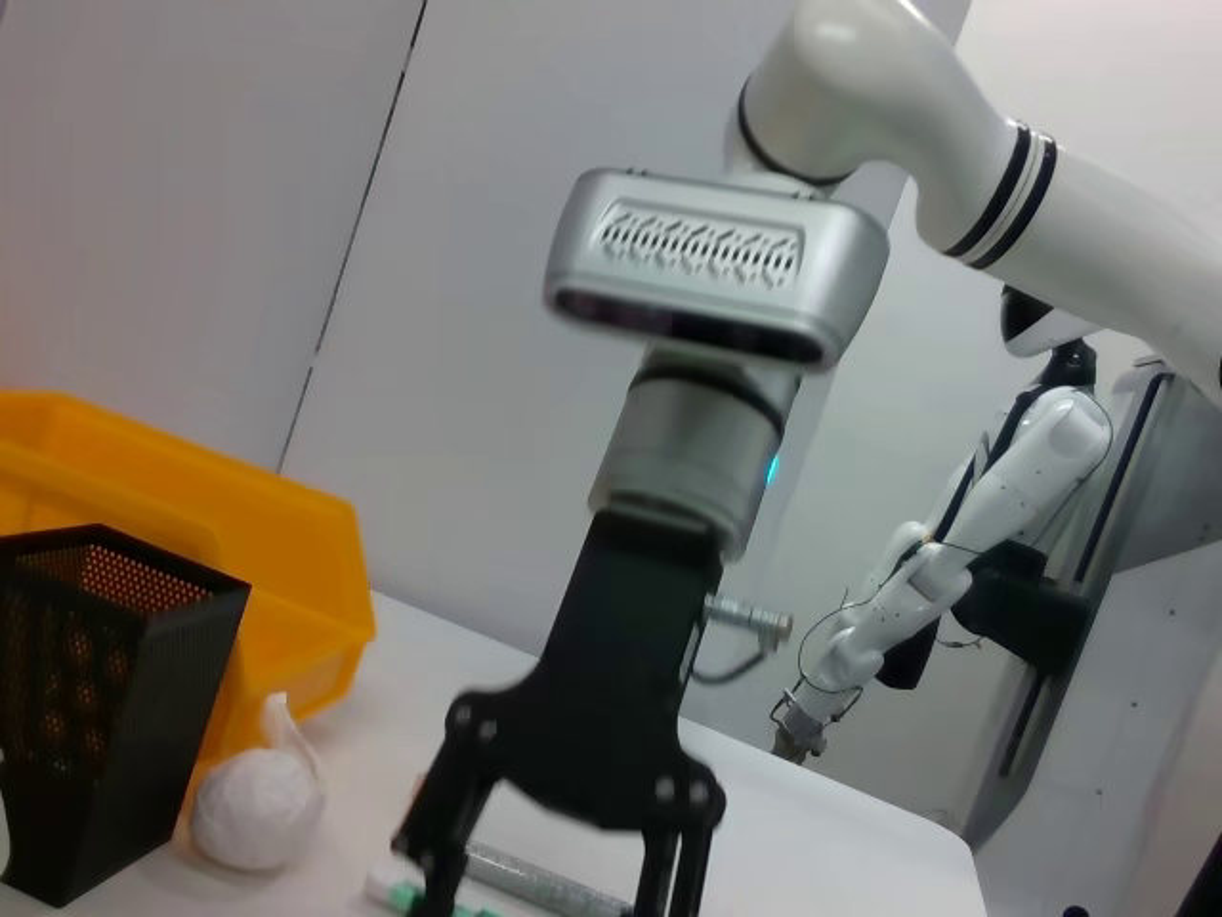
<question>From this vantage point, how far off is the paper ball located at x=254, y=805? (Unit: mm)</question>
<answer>465 millimeters</answer>
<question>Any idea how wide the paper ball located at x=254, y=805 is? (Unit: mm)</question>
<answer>45 millimeters</answer>
